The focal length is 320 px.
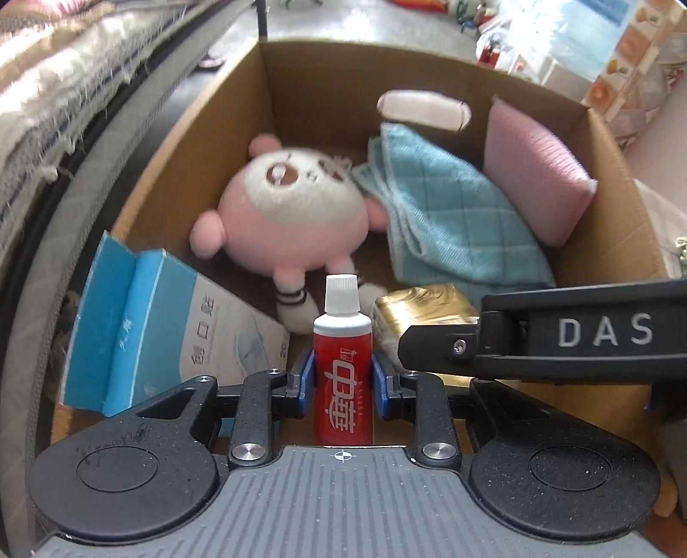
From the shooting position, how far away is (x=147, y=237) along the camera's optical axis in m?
0.121

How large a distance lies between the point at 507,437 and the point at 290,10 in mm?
1976

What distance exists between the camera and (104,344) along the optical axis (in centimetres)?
9.0

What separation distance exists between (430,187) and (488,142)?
6.1cm

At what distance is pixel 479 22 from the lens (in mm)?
1300

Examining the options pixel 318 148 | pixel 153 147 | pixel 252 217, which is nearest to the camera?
pixel 252 217

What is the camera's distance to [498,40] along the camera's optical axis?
94.1cm

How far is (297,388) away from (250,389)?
17 mm

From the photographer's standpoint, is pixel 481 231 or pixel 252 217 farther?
pixel 481 231

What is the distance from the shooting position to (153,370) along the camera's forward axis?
0.098m

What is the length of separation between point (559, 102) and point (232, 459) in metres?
0.286

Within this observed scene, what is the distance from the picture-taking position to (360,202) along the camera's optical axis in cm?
19.5

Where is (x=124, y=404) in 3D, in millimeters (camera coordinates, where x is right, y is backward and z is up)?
(-75, -85, -41)

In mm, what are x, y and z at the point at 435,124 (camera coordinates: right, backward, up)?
(74, -233, 129)

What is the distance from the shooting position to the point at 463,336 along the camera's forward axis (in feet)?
0.322

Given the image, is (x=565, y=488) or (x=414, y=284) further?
(x=414, y=284)

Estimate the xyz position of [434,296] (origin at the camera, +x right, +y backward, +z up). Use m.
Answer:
(0.043, -0.152, -0.007)

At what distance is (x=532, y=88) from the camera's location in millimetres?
178

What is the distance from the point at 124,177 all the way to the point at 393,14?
1605 millimetres

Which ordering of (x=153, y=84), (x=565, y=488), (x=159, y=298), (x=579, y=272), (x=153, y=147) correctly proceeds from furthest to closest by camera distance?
(x=153, y=147) → (x=153, y=84) → (x=579, y=272) → (x=159, y=298) → (x=565, y=488)

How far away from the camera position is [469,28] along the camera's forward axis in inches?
50.88

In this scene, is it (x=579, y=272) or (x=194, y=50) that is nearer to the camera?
(x=579, y=272)

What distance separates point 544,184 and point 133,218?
234 mm
